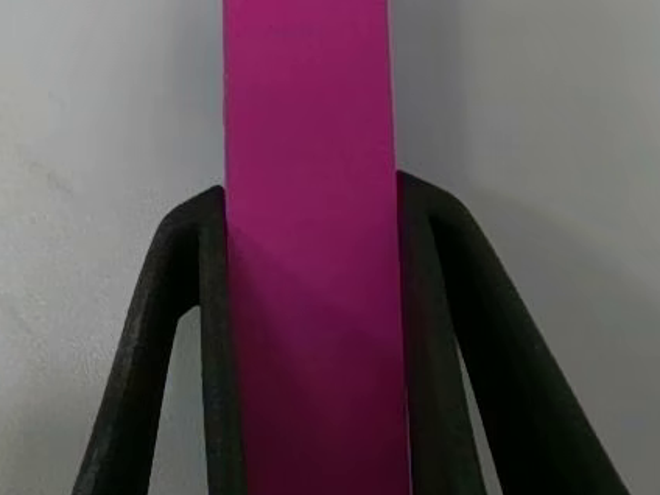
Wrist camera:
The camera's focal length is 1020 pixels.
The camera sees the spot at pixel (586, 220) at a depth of 13 cm.
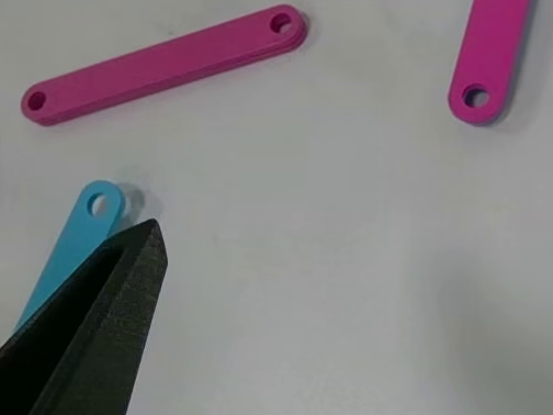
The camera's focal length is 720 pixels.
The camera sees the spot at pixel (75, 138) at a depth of 32 cm.
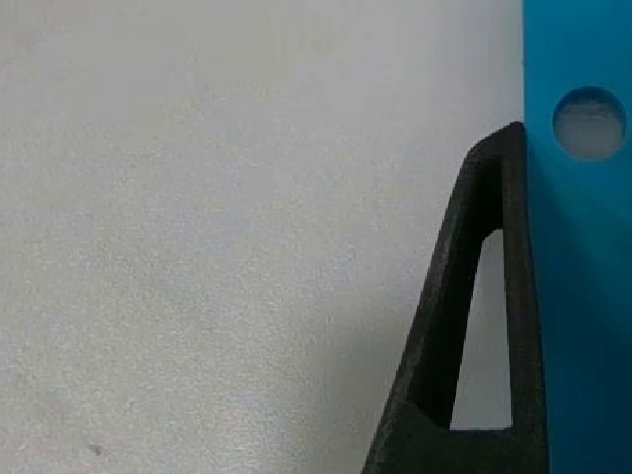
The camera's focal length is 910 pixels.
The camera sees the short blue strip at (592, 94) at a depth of 12 cm.
